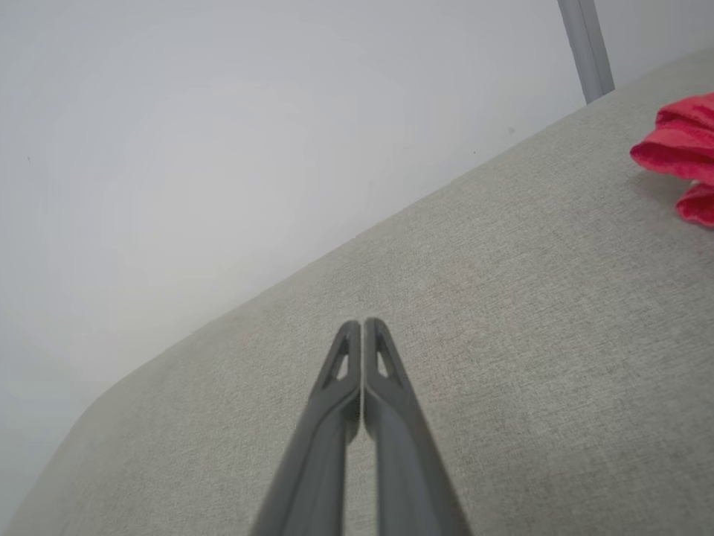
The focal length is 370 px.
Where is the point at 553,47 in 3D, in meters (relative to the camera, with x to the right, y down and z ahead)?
(0.264, -0.296, 0.481)

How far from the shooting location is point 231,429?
294 mm

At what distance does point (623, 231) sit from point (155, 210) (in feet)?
1.628

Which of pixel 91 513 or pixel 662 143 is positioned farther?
pixel 91 513

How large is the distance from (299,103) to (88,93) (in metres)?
0.233

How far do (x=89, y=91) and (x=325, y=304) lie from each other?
0.353 m

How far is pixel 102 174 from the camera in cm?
43.5

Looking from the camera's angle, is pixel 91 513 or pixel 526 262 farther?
pixel 91 513

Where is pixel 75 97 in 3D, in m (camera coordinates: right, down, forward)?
(-0.311, -0.189, 0.390)

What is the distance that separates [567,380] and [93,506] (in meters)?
0.435

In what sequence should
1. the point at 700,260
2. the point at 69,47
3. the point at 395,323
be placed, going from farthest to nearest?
the point at 69,47, the point at 395,323, the point at 700,260

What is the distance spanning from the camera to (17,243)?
463mm

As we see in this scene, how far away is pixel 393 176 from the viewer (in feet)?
1.683

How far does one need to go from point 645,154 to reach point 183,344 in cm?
54.4

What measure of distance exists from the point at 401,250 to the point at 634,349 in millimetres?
201

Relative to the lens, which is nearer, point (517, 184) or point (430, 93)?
point (517, 184)

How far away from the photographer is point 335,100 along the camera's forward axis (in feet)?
1.498

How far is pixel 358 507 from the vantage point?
18.6cm

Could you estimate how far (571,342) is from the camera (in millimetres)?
188

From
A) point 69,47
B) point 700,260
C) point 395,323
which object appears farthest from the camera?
point 69,47

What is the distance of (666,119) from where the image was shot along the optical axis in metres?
0.210

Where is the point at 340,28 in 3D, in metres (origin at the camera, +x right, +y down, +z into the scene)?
(-0.020, -0.281, 0.424)

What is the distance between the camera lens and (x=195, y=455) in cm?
29.7
